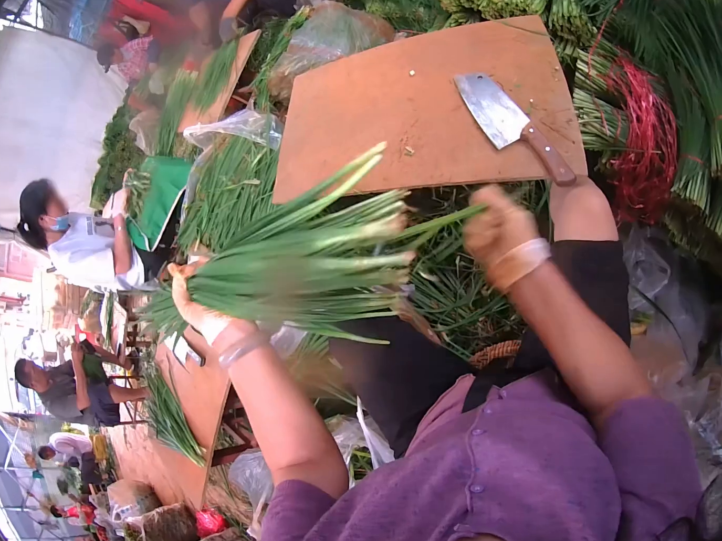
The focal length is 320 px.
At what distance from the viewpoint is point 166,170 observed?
3.698 ft

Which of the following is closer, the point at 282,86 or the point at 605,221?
the point at 605,221

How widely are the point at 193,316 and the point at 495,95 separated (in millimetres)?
596

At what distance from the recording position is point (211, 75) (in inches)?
41.83

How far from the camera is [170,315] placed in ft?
1.296

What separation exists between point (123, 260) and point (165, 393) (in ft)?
1.719

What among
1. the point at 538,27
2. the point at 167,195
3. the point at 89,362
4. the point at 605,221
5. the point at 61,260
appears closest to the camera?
the point at 605,221

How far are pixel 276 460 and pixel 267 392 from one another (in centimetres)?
8.8

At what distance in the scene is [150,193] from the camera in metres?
1.084

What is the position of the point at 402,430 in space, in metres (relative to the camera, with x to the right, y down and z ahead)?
(0.075, 0.272, 0.497)

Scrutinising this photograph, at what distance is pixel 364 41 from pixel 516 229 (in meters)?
1.003

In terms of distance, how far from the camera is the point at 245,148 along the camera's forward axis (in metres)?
0.956

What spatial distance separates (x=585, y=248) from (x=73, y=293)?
3.870 meters

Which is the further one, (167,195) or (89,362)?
(89,362)

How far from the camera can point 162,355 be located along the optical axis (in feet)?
3.072

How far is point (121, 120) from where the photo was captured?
2155 millimetres

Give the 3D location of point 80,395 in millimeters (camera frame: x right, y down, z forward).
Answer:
(-1569, 761, 1215)

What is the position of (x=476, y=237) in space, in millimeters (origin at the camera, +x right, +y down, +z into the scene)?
(135, -37, 359)

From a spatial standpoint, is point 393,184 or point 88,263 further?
point 88,263

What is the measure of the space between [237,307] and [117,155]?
9.466ft

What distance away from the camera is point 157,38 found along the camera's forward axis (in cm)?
163.9

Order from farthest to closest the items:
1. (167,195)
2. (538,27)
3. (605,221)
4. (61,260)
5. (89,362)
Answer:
(89,362) → (167,195) → (61,260) → (538,27) → (605,221)

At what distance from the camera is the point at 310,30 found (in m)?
0.924
